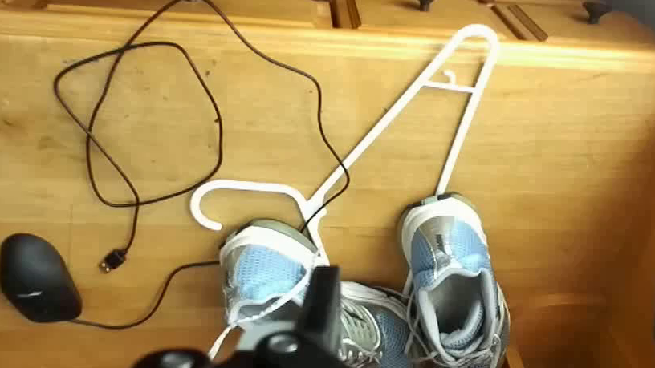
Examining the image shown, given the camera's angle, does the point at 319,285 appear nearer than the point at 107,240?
Yes

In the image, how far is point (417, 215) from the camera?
579 millimetres

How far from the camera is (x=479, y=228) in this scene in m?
0.575

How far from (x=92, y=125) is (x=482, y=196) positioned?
371 millimetres

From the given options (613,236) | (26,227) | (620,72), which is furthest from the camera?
(613,236)

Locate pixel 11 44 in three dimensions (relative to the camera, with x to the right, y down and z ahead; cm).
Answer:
(-24.3, -10.7, 49.3)

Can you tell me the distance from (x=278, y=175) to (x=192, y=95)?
0.352 feet

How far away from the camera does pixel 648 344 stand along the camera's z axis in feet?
2.014

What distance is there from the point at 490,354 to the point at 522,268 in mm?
120

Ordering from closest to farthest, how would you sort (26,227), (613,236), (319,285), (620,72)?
(319,285), (620,72), (26,227), (613,236)

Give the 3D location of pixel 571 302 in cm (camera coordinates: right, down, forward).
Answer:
(30.0, 14.6, 69.2)

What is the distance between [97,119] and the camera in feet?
1.739

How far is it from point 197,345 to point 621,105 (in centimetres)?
52.5

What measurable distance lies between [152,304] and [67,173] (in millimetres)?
173

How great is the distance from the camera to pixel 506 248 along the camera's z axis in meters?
0.640

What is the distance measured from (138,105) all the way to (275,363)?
452 mm

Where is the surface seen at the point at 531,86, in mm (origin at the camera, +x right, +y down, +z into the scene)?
(189, -91, 537)

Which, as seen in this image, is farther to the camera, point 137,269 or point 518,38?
point 137,269

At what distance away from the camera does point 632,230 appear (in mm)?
635

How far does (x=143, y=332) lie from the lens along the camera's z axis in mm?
670

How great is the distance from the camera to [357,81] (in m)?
0.521

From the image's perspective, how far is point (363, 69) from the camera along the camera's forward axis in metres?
0.516

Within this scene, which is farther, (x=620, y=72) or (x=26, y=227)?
(x=26, y=227)
